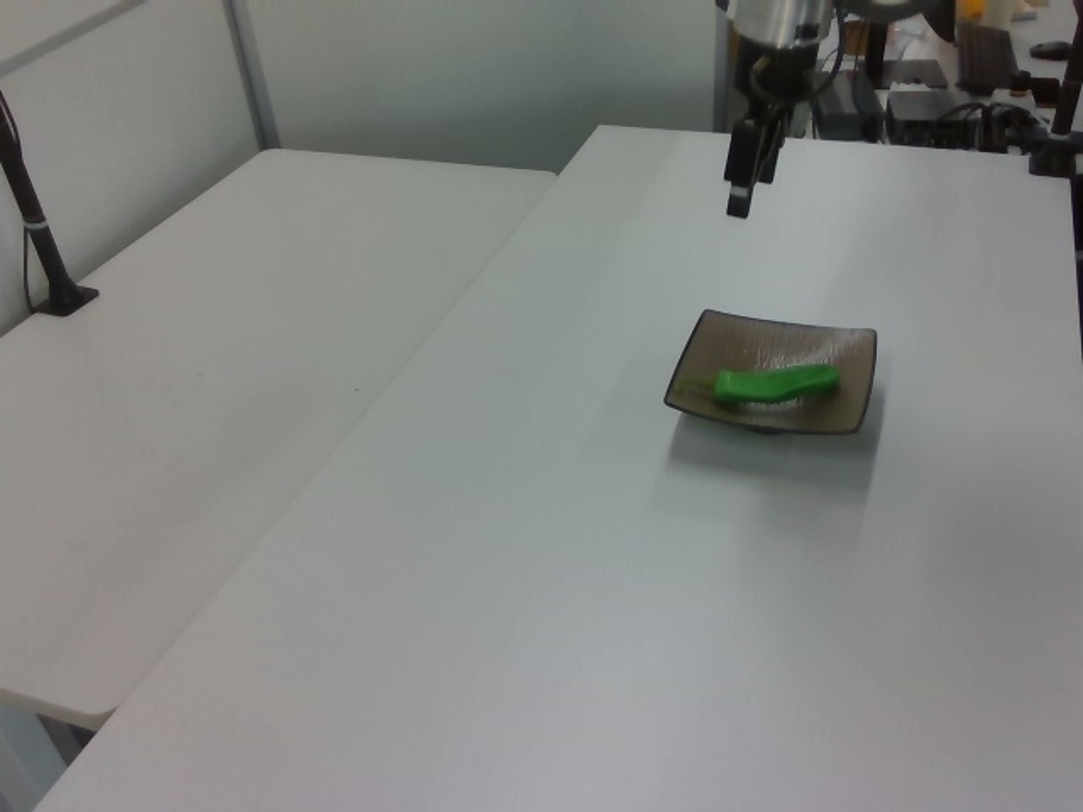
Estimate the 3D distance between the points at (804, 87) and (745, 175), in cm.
9.7
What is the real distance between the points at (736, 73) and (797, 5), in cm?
9.1
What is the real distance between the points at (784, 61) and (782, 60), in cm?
0.3
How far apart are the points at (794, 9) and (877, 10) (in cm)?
11.0
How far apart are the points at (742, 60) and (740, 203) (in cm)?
13.5
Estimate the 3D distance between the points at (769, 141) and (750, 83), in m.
0.059
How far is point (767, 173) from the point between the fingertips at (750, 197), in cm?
4.5
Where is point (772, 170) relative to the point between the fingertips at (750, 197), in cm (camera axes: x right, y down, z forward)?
2.7, -3.3, 2.0
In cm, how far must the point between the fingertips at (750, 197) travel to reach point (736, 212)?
5.6
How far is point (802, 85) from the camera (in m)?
0.968
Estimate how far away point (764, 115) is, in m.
0.978
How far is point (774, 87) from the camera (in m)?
0.961
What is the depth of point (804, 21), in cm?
91.9
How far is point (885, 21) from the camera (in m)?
0.831
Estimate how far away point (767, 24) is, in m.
0.926
